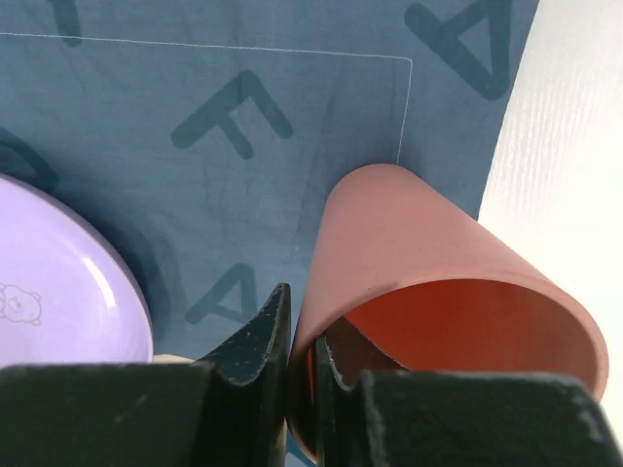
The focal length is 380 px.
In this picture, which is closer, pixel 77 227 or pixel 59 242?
pixel 77 227

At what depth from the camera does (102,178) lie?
0.678 feet

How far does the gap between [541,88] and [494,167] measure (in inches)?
1.71

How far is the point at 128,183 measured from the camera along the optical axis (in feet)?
0.68

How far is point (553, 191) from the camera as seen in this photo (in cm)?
21.0

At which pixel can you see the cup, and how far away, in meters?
[427,292], 0.176 meters

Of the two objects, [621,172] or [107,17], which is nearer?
[107,17]

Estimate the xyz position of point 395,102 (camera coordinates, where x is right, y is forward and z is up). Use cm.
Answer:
(4.2, 18.9, 6.7)

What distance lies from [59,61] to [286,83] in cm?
11.0

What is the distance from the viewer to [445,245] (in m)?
0.10

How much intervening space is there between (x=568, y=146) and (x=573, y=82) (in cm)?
3.2

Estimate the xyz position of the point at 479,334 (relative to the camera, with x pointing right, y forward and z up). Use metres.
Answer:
(0.066, 0.148, -0.038)

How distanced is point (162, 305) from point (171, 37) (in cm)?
15.6

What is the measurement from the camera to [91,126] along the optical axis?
0.20 metres

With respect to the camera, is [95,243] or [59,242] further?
[59,242]

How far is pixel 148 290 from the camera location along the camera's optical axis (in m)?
0.24

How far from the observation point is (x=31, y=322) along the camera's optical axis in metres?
0.25

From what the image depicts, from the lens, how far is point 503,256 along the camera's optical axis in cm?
9.7
